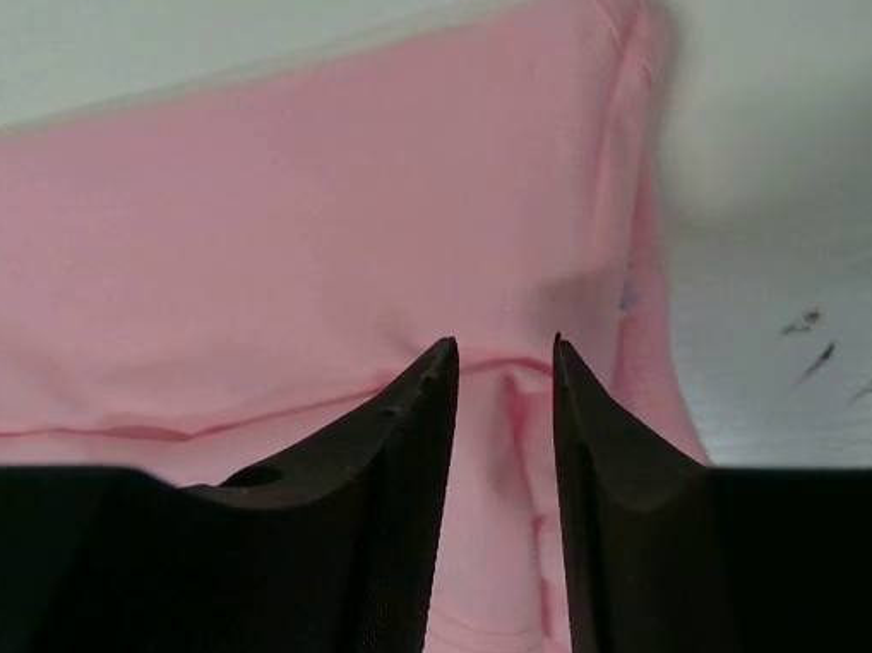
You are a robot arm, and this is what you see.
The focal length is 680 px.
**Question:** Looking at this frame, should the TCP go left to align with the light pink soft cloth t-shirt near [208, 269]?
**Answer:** Yes.

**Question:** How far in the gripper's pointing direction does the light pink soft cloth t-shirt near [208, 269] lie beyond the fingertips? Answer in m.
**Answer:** 0.061

